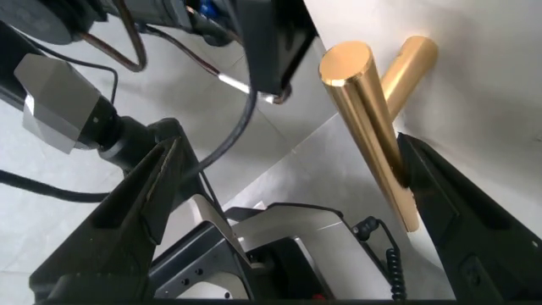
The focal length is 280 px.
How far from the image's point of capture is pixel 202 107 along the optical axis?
72.8 centimetres

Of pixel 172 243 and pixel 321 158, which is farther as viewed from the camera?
pixel 321 158

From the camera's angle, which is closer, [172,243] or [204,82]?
[172,243]

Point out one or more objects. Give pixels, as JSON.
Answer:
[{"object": "handle", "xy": [363, 127]}]

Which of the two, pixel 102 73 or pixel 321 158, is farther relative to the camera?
pixel 321 158

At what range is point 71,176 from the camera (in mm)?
681

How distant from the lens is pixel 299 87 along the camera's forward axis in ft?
2.591

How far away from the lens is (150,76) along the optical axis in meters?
0.621

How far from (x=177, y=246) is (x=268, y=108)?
518mm

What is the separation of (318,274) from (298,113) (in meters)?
0.491

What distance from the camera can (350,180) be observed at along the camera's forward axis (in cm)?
78.3

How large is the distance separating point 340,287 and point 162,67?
0.577 metres

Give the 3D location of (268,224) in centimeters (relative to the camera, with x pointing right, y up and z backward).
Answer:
(-0.3, -15.8, -60.5)

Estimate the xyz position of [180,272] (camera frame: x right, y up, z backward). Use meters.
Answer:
(-0.122, -0.166, -0.379)

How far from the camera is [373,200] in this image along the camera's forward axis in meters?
0.725

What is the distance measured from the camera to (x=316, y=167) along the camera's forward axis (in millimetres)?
867

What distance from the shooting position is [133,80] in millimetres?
613

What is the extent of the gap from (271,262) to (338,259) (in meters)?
0.135
